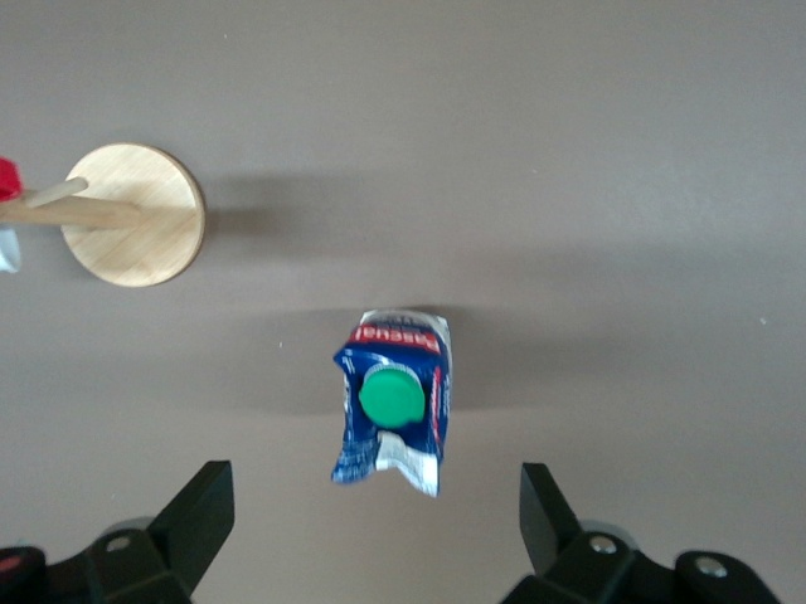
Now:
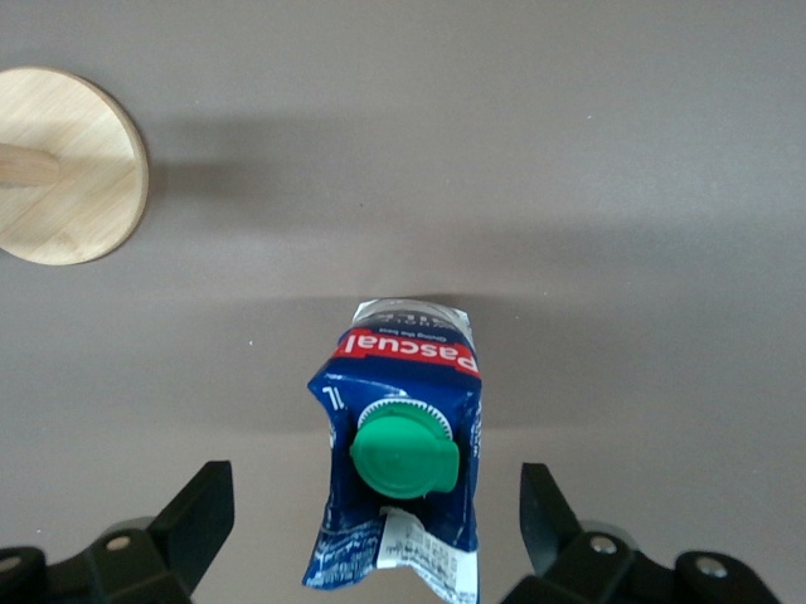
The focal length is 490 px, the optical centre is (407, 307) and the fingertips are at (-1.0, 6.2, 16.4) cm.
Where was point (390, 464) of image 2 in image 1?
[383, 404]
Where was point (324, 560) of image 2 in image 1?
[343, 463]
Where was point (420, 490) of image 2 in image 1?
[401, 418]
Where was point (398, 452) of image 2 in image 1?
[388, 398]
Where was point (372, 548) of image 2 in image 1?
[372, 456]
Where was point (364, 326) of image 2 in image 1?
[368, 323]
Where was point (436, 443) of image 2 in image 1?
[411, 392]
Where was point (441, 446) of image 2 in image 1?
[414, 393]
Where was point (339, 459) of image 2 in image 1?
[352, 403]
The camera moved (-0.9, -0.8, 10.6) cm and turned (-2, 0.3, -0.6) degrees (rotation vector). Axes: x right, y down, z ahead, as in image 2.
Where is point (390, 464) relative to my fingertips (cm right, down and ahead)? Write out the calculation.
Match in image 1: (383, 404)
Lens distortion: small
Without the rotation = (383, 404) rotated by (2, -0.3, 0.6) degrees = (380, 386)
Disparity in y = 386 - 464 = -78 px
Pixels from centre = 386 - 307 = 79 px
Depth = (focal length * move down - pixels from centre * move ahead) / disparity = (490 * (-0.8) - 79 * 10.6) / (-78) = (-392 - 837.4) / (-78) = -1229.4 / (-78) = 15.8 cm
Right of the camera = (x - centre x) * depth / focal length = (390 - 407) * 15.8 / 490 = -0.5 cm
Down from the camera = (y - centre y) * depth / focal length = (464 - 307) * 15.8 / 490 = 5.1 cm
Offset = (right, down, depth) - fingertips = (-0.5, 5.1, 15.8) - (-1.0, 6.2, 16.4) = (0.5, -1.1, -0.6) cm
Would closing now pinch that exact spot? maybe
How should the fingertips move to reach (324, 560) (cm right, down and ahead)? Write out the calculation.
Match in image 1: (343, 463)
Lens distortion: small
Without the rotation = (343, 463) rotated by (2, -0.3, 0.6) degrees = (340, 444)
Disparity in y = 444 - 560 = -116 px
Pixels from centre = 444 - 307 = 137 px
Depth = (focal length * move down - pixels from centre * move ahead) / disparity = (490 * (-0.8) - 137 * 10.6) / (-116) = (-392 - 1452.2) / (-116) = -1844.2 / (-116) = 15.9 cm
Right of the camera = (x - centre x) * depth / focal length = (324 - 407) * 15.9 / 490 = -2.7 cm
Down from the camera = (y - centre y) * depth / focal length = (560 - 307) * 15.9 / 490 = 8.2 cm
Offset = (right, down, depth) - fingertips = (-2.7, 8.2, 15.9) - (-1.0, 6.2, 16.4) = (-1.7, 2.0, -0.5) cm
Would closing now pinch that exact spot? no
